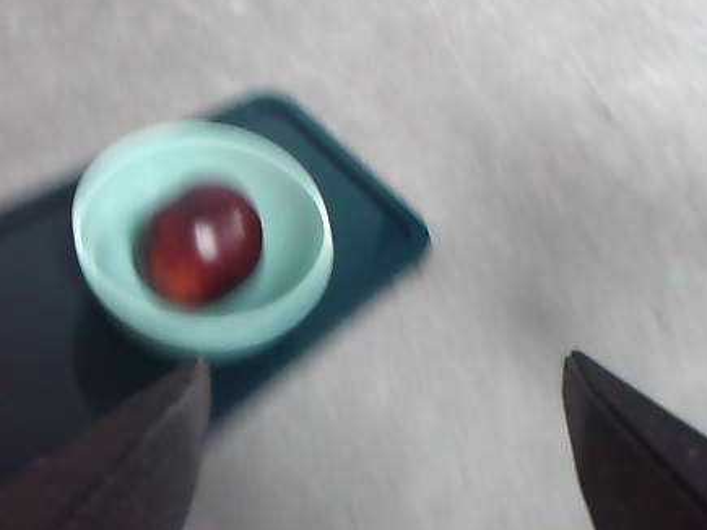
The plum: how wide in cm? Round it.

6 cm

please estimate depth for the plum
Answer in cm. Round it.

35 cm

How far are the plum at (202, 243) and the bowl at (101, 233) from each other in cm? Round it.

6 cm

